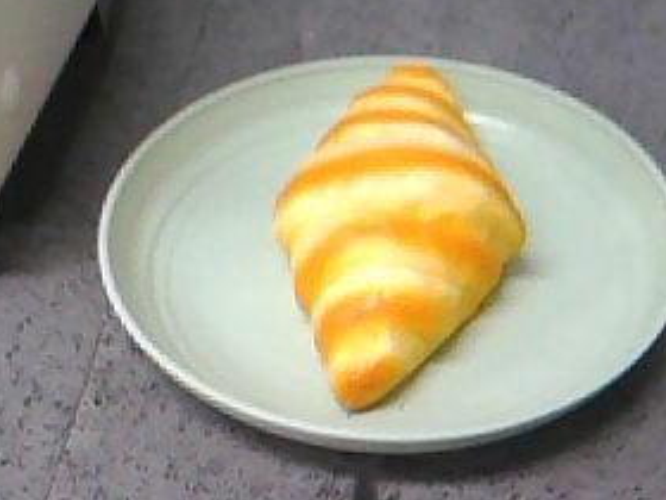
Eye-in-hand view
how far the plate at 193,260 from the bread at 400,225
(in centimeters) Number only.
Answer:
8.5
What's the grasp width for the bread in centimeters? Number only.
Answer:
7.5
I'd like the distance from the camera to the plate. (in centimeters) Number only.
Answer:
41.4
